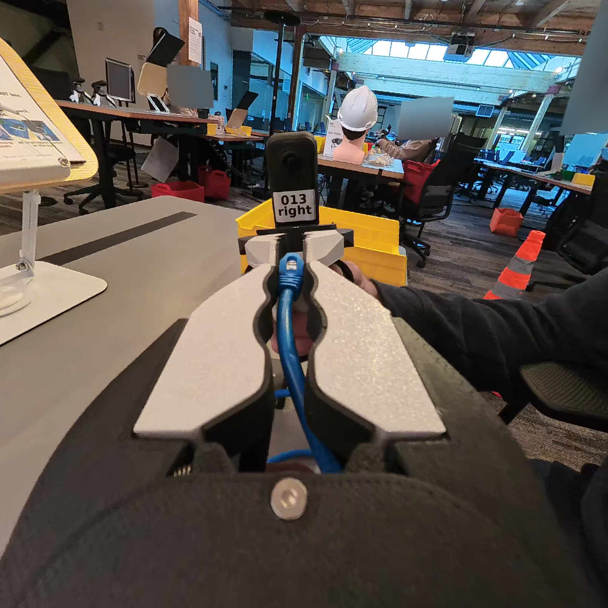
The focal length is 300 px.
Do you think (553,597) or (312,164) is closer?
(553,597)

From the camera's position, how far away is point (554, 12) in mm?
4341

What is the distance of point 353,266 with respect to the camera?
0.267m

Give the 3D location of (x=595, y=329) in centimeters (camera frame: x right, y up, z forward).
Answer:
(30.5, -2.5, 33.1)

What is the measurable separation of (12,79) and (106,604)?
578 mm

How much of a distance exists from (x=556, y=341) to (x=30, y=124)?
0.685 m

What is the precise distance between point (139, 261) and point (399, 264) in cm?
45.1

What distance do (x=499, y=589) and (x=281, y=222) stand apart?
28.3 cm

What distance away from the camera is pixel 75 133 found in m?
0.405

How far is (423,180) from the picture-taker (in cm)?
231.8

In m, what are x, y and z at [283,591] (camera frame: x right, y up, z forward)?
(-0.003, -0.038, 0.042)

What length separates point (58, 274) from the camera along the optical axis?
45.0 centimetres

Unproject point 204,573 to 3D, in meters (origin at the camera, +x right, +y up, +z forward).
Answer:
(-0.014, -0.037, 0.043)

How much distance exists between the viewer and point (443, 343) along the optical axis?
0.326m

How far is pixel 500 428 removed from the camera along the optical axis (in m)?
0.066

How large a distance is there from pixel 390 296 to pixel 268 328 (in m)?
0.241

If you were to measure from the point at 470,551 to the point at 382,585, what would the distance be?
1.4 cm

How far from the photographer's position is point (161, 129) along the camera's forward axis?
224.1 cm

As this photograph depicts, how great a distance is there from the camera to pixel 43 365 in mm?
309
